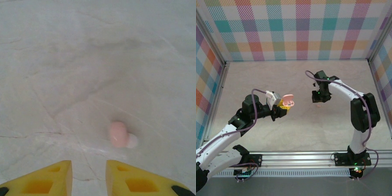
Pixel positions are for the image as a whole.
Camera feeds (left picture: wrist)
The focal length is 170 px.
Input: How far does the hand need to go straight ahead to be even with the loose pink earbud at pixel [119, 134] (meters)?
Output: About 0.053 meters, forward only.
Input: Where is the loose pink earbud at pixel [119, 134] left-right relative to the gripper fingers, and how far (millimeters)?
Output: It's 27 millimeters to the right.
